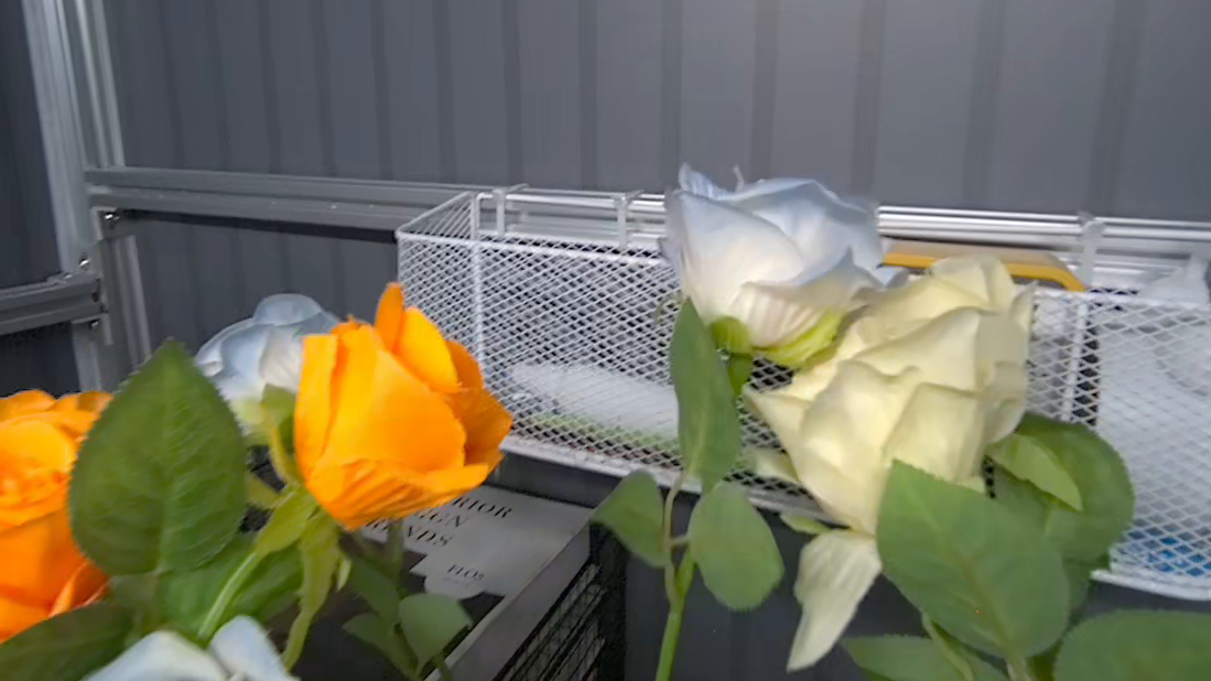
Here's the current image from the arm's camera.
**For a two-finger grasp, how wide is the large bluish-white rose at (x=770, y=246)?
[1] 4.4 cm
[2] 6.5 cm
[3] 9.6 cm**
2

